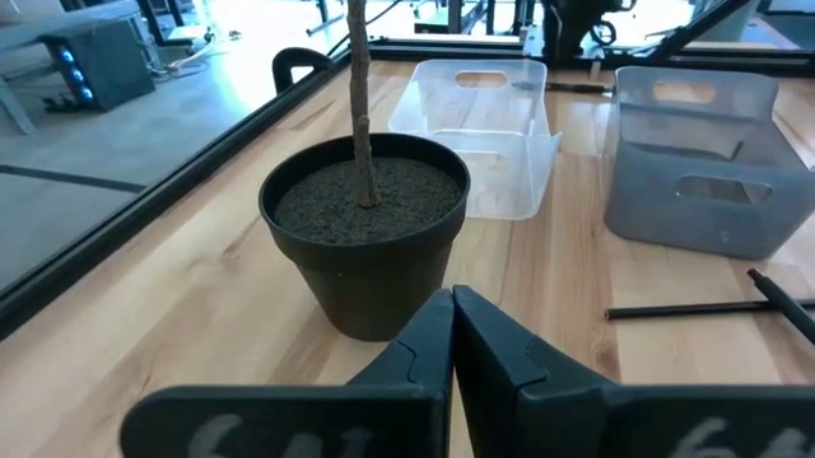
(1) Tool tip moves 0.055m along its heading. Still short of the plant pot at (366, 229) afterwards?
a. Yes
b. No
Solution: a.
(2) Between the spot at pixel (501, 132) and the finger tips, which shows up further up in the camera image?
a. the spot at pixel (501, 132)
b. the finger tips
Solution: a.
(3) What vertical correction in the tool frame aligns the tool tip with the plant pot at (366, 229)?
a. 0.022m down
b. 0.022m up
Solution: a.
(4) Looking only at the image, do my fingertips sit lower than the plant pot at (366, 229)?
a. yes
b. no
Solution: a.
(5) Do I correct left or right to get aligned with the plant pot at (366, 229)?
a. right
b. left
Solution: b.
